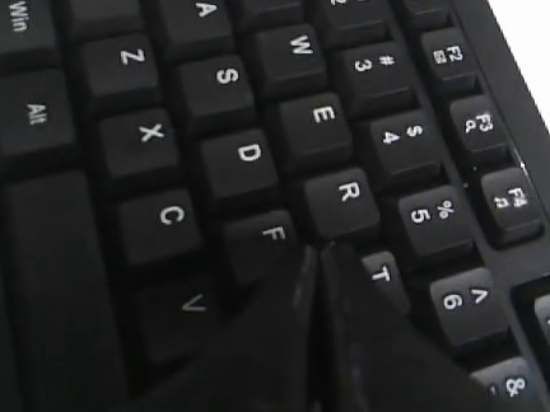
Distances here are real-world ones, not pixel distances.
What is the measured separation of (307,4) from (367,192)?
0.050 m

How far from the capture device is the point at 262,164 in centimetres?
13.6

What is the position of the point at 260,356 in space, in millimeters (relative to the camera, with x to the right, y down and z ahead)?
(-2, 18, 78)

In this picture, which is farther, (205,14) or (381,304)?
(205,14)

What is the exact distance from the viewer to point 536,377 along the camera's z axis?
0.427 ft

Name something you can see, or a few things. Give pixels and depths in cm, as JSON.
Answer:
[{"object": "keyboard", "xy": [159, 59], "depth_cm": 14.2}]

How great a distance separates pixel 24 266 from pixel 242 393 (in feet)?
0.240

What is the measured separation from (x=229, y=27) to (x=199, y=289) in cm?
6.1

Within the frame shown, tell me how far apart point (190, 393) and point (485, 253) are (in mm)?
90

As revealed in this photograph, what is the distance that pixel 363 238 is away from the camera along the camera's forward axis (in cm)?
13.5

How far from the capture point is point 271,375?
0.073 metres

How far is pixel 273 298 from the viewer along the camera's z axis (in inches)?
3.71

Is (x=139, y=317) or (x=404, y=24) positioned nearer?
(x=139, y=317)

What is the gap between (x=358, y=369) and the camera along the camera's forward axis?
7.4 centimetres

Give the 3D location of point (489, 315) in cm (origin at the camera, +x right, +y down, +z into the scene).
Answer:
(4.5, 2.3, 13.2)

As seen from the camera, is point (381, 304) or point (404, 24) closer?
point (381, 304)

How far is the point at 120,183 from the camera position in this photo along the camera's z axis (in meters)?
0.132

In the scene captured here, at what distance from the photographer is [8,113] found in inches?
5.25
